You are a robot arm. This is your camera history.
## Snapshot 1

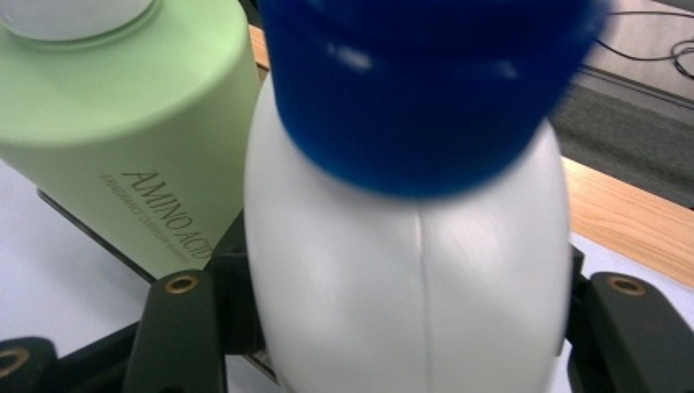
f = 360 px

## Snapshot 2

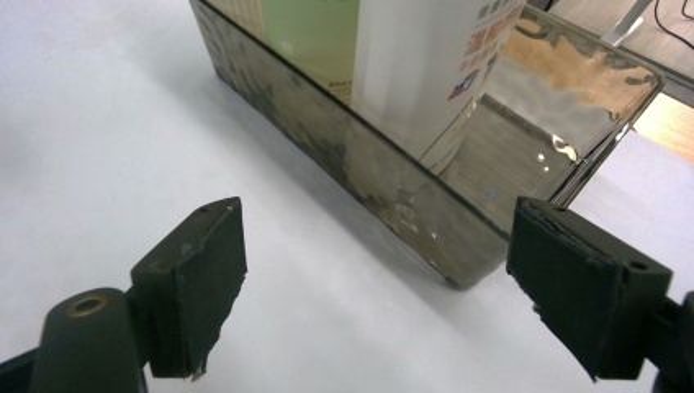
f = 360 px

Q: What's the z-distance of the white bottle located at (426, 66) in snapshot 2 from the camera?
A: The white bottle located at (426, 66) in snapshot 2 appears at a camera distance of 14 cm.
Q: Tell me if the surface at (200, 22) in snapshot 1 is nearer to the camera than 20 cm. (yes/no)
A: yes
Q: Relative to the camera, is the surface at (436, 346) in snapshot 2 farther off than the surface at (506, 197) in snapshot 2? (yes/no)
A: no
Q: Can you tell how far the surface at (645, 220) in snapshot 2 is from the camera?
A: From where the picture was taken, the surface at (645, 220) in snapshot 2 is about 24 cm away.
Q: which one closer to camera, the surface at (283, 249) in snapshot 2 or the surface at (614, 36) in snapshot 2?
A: For the surface at (283, 249) in snapshot 2 versus the surface at (614, 36) in snapshot 2, closer to the camera is the surface at (283, 249) in snapshot 2.
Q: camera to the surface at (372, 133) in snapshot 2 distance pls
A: Judging by eye, the surface at (372, 133) in snapshot 2 is 17 cm from the camera.
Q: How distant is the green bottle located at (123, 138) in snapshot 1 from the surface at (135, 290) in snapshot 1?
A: Straight-line distance, the surface at (135, 290) in snapshot 1 to the green bottle located at (123, 138) in snapshot 1: 20 cm.
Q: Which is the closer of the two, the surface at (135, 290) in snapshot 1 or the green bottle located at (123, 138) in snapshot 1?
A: Between the surface at (135, 290) in snapshot 1 and the green bottle located at (123, 138) in snapshot 1, the lens is nearest to the green bottle located at (123, 138) in snapshot 1.
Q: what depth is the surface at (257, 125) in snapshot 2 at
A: The estimated depth of the surface at (257, 125) in snapshot 2 from the camera is 27 cm.
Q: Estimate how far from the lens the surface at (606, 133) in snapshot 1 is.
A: The surface at (606, 133) in snapshot 1 appears at a camera distance of 120 cm.
